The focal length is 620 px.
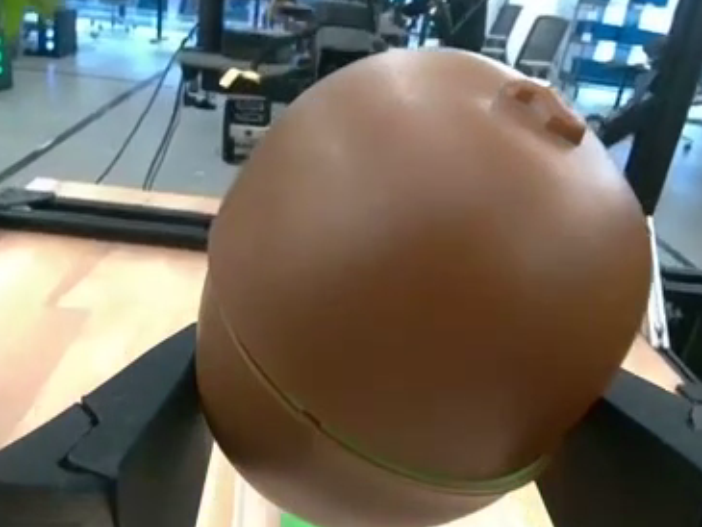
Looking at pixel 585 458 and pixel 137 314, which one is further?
pixel 137 314

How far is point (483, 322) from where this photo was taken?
6.7 centimetres

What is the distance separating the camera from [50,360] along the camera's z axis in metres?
0.486

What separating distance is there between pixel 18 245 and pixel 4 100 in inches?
179.51

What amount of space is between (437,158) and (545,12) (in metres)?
5.635

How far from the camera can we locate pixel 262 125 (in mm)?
506

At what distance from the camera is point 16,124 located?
3.964 metres

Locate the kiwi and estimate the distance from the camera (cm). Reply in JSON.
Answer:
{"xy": [427, 283], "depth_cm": 6.7}

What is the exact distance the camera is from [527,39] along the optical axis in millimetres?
4992

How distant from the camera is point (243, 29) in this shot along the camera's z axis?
1129 millimetres

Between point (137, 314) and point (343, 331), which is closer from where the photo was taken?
point (343, 331)

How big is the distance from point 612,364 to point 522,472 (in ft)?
0.056

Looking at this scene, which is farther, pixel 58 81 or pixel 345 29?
pixel 58 81

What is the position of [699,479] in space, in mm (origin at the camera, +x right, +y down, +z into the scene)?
(34, 21, 64)

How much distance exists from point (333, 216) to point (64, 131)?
444.2cm

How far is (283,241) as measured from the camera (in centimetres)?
7.1

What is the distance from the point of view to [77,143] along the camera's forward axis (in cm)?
380.9

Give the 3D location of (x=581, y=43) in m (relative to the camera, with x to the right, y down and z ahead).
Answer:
(1.872, -1.796, 5.119)
